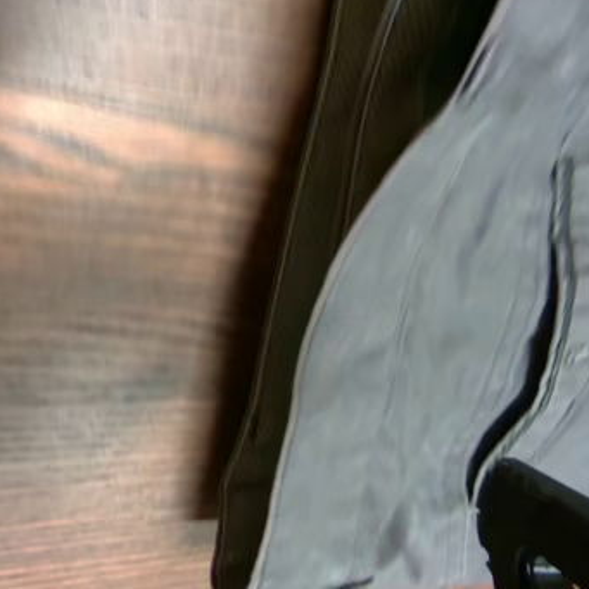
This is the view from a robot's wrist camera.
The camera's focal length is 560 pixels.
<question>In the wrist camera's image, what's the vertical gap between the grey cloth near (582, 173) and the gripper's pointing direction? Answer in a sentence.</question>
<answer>In the end effector frame, the vertical misalignment between the approach axis and the grey cloth near (582, 173) is 2.0 centimeters up.</answer>
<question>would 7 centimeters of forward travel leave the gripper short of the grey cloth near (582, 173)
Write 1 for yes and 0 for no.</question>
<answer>1</answer>
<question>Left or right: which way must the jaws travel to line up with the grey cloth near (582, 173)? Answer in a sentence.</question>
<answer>To bring the tool in line with the grey cloth near (582, 173), nudge it right.</answer>
